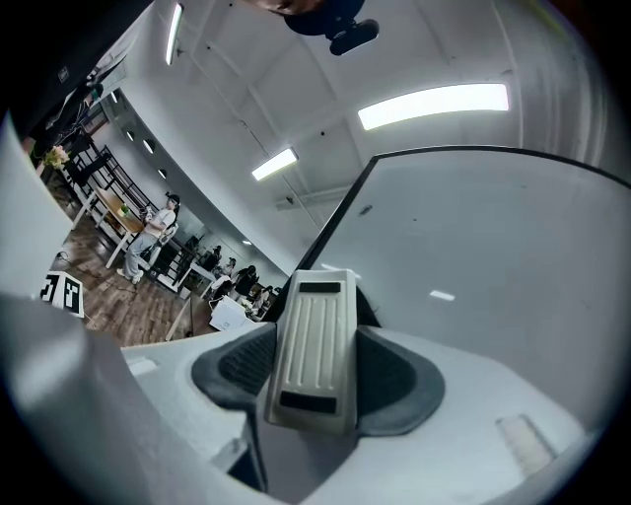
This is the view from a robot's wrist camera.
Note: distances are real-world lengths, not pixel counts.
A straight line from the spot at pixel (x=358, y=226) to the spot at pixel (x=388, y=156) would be 25.5cm long.
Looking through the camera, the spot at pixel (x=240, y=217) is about 380.1cm away.
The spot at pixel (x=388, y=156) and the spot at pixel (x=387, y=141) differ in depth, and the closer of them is the spot at pixel (x=388, y=156).
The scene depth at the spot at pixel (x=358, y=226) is 19.7cm.
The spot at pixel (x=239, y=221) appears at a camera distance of 380.8cm.
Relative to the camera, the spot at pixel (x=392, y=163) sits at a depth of 27.5cm.
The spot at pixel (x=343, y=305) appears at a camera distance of 9.8cm.
